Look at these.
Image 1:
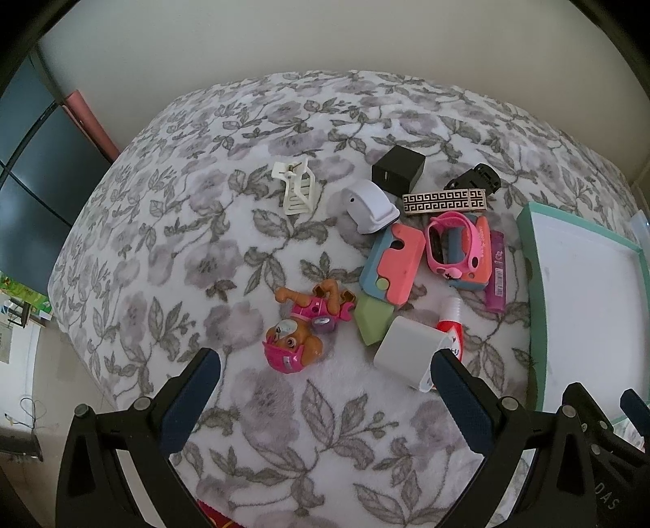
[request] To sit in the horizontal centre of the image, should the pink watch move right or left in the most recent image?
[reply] left
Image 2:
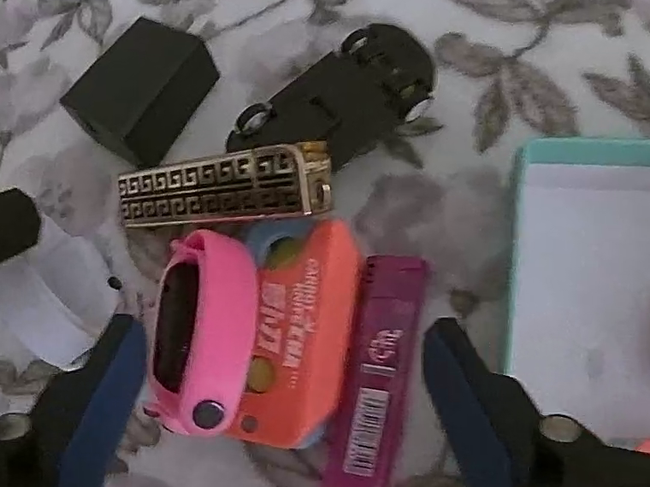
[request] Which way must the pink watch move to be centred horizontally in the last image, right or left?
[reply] right
